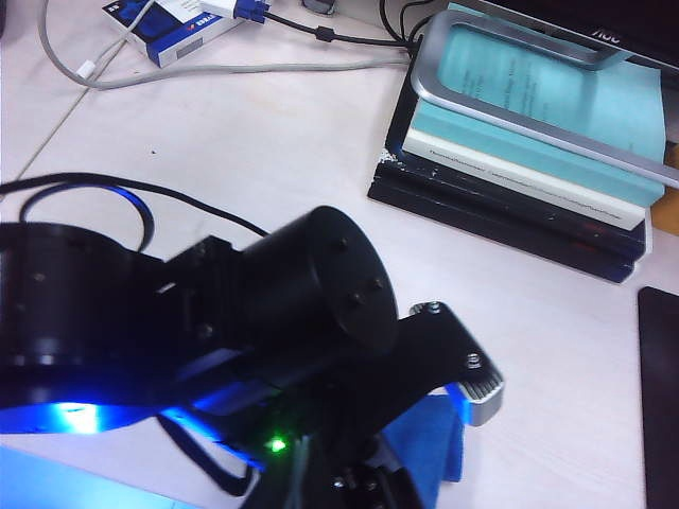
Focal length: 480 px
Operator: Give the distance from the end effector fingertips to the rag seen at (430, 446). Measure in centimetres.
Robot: 29.8
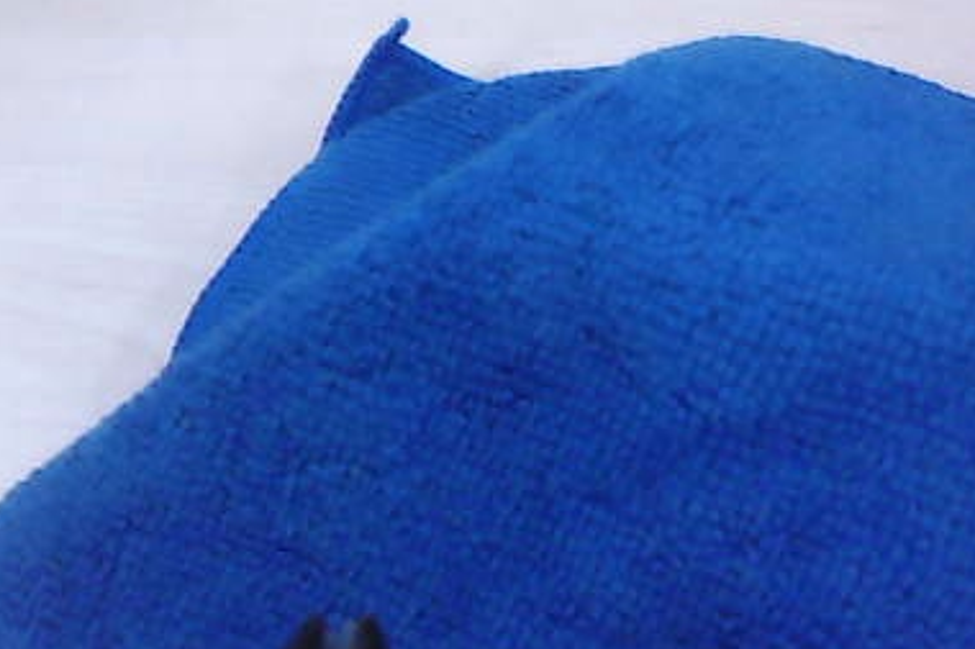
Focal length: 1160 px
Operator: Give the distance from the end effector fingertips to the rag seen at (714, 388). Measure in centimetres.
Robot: 5.2
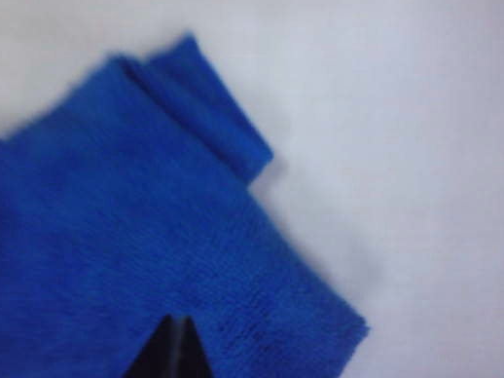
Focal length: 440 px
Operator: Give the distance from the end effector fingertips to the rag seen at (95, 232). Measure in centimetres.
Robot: 6.5
